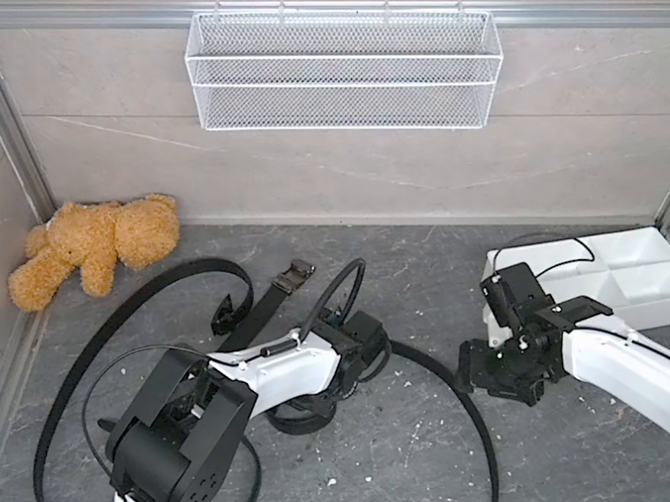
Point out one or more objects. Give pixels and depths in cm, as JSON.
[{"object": "brown teddy bear", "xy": [136, 232], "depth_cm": 108.1}]
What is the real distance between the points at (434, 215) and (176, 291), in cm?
51.5
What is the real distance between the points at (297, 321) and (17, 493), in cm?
48.3
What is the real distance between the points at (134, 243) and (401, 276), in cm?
46.6
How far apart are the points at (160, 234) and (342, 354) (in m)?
0.497
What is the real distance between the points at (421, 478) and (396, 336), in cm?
24.6
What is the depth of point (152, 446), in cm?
54.9
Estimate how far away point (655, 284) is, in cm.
111.9
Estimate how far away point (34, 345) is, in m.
1.080
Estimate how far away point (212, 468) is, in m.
0.532
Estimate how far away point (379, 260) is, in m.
1.174
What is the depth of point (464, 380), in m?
0.850
